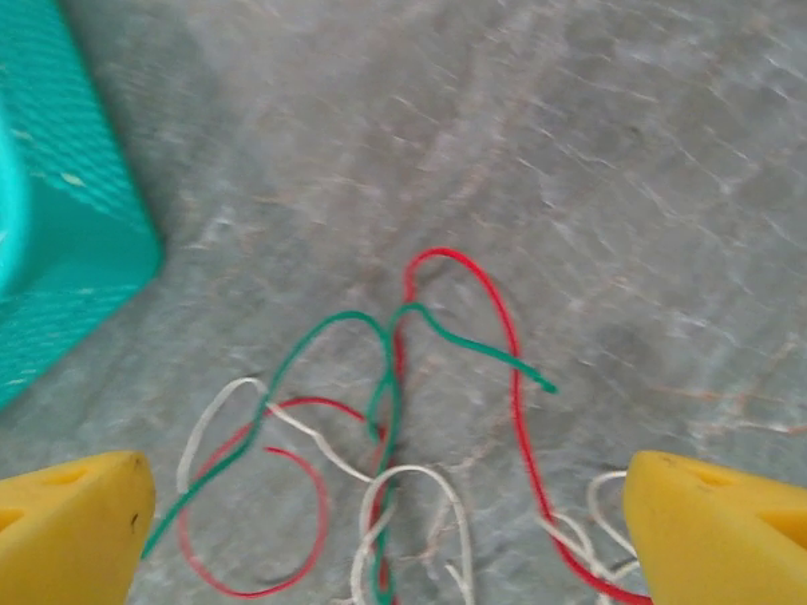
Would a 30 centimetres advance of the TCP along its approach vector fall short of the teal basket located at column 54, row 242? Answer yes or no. No.
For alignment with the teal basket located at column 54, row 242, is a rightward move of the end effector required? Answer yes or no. No.
